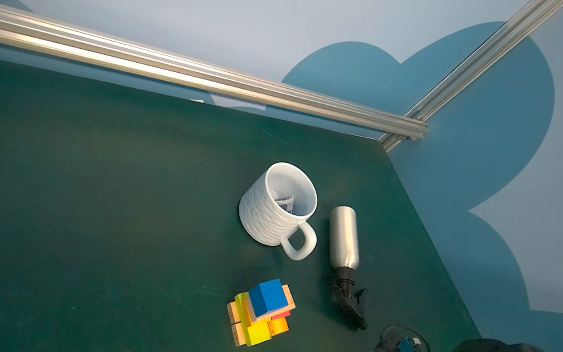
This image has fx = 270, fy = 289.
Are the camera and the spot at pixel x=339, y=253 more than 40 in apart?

No

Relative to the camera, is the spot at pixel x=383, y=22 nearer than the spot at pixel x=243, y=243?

No

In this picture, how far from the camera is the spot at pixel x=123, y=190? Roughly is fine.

Close to 14 in.

